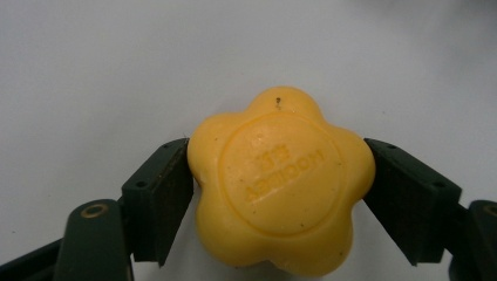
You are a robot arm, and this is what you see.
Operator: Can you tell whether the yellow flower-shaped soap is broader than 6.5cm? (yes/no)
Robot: no
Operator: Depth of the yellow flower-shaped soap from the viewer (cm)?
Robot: approximately 6.7cm
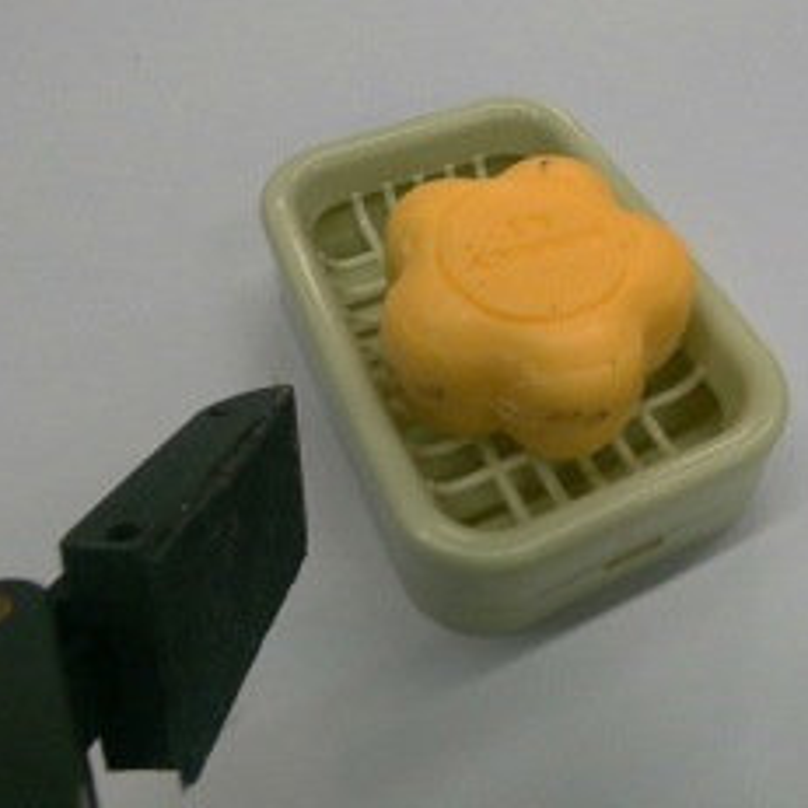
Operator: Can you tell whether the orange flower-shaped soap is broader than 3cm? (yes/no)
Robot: yes
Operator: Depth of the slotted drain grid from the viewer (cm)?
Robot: approximately 15.7cm
